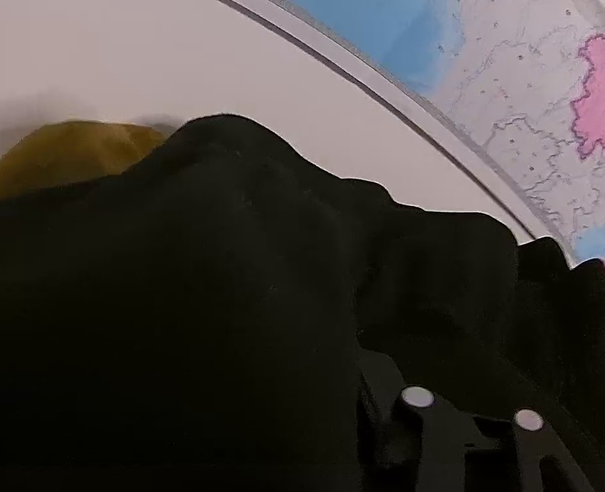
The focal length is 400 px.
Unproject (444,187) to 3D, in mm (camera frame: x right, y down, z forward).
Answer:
(101, -39, 268)

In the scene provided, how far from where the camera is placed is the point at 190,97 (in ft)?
0.846

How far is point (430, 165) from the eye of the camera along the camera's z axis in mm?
261

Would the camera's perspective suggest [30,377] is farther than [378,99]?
No

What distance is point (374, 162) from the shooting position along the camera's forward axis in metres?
0.266

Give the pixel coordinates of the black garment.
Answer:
(108, 325)

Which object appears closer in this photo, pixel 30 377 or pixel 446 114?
pixel 30 377

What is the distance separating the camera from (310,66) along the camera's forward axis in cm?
23.4

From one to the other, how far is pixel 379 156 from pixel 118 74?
0.198m

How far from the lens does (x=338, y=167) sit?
0.889 ft

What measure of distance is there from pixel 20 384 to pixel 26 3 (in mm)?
322

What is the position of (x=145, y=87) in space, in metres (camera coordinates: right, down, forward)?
(-0.111, -0.115, 0.258)

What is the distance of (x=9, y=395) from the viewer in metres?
0.060

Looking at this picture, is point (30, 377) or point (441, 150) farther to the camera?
point (441, 150)

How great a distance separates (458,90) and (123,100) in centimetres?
23.9

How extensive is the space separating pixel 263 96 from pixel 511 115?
16.7 centimetres

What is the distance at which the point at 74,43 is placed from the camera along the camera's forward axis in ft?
0.794

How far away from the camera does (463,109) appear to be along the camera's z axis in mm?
233
